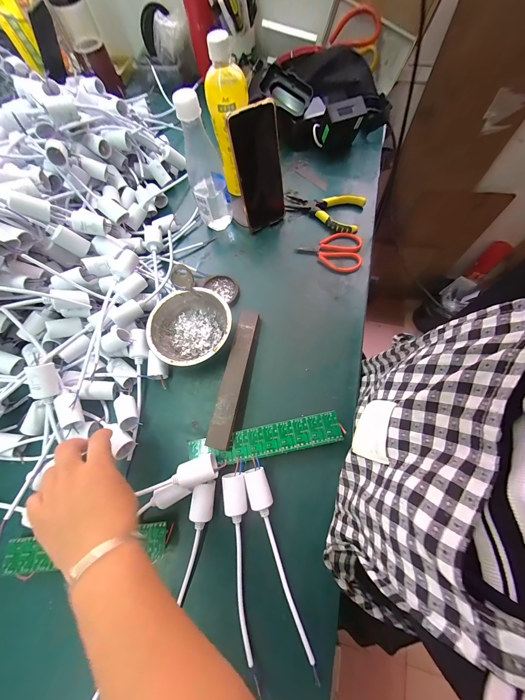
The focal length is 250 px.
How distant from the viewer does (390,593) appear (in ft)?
0.591

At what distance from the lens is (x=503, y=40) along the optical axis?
16.72 inches

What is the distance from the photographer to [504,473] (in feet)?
0.511

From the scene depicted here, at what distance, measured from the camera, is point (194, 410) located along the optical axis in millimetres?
369

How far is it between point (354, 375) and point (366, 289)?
0.154m

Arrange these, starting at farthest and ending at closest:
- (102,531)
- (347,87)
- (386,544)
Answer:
1. (347,87)
2. (102,531)
3. (386,544)

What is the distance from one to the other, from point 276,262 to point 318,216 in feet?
0.403

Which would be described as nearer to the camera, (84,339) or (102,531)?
(102,531)

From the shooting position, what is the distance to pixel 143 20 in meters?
0.571

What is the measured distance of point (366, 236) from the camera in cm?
44.9

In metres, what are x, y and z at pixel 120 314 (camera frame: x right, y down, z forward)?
(-0.211, -0.052, 0.371)

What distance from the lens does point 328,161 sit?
1.662ft

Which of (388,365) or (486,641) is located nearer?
(486,641)

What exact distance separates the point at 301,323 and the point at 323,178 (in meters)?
0.321

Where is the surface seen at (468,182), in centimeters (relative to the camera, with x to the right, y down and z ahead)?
(56.6, -45.9, 68.4)

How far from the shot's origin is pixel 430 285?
1.020 m

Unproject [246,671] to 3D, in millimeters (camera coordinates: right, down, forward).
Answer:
(-17, 335, 259)

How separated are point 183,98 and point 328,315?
1.141 feet

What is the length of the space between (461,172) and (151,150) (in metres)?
0.773

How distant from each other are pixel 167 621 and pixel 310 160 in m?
0.702

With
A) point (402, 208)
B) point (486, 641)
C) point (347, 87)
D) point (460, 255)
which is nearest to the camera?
point (486, 641)

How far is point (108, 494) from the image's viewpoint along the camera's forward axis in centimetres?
24.3

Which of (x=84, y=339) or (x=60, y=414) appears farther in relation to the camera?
(x=84, y=339)
